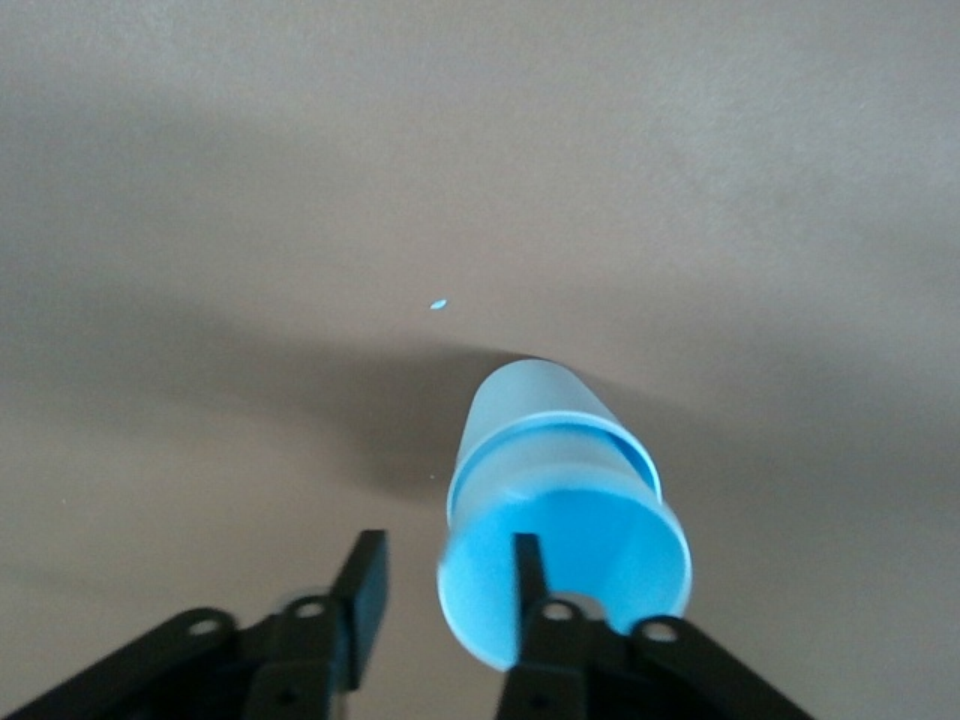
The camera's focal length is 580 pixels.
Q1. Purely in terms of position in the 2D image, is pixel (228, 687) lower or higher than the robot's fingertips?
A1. In the 2D image, pixel (228, 687) appears lower than the robot's fingertips.

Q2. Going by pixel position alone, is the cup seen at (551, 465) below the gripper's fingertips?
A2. No.

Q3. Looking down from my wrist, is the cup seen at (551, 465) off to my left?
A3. no

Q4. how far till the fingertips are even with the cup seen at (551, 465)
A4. The cup seen at (551, 465) is 7 mm ahead.

